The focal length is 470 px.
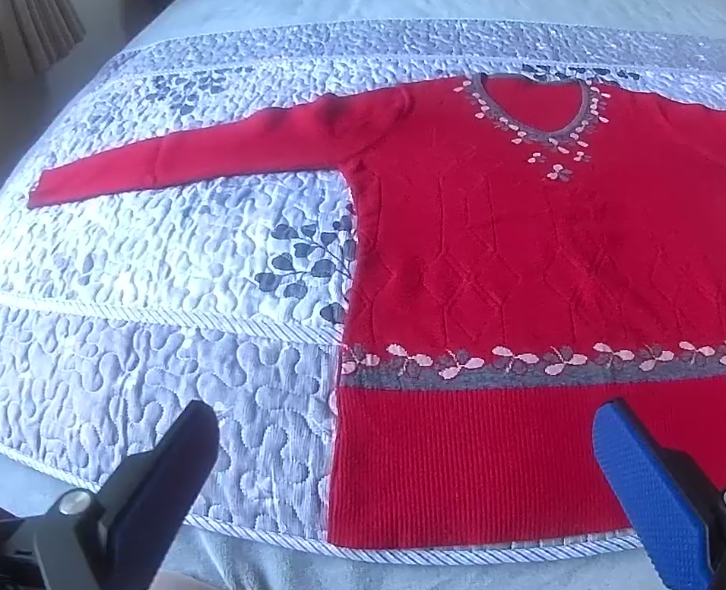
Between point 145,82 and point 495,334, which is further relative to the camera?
point 145,82

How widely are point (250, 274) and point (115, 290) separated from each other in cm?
14.0

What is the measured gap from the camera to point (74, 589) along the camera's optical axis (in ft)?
0.171

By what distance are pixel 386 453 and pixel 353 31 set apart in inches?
27.72

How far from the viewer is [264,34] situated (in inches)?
29.45

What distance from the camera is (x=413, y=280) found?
0.384 metres

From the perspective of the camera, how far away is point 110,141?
581 millimetres

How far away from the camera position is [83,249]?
1.475ft

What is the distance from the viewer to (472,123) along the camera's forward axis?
20.87 inches

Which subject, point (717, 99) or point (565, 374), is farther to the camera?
point (717, 99)

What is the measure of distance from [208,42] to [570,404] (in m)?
0.840

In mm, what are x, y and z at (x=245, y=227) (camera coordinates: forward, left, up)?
(447, 116, 65)

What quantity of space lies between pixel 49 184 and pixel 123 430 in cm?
41.9

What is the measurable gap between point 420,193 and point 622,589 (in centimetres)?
39.4

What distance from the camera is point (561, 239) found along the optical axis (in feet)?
1.287

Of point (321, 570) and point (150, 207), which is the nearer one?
point (321, 570)

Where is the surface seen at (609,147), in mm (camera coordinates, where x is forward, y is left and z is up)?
(477, -290, 173)

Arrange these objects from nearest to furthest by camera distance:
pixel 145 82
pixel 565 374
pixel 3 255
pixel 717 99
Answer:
1. pixel 565 374
2. pixel 3 255
3. pixel 717 99
4. pixel 145 82

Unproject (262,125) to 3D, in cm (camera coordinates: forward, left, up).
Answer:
(55.6, 13.1, 21.2)

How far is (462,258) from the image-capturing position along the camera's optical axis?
0.394m

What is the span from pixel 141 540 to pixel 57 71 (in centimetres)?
166.3

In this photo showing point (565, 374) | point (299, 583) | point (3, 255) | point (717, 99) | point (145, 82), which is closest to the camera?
point (299, 583)

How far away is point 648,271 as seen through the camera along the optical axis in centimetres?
36.1
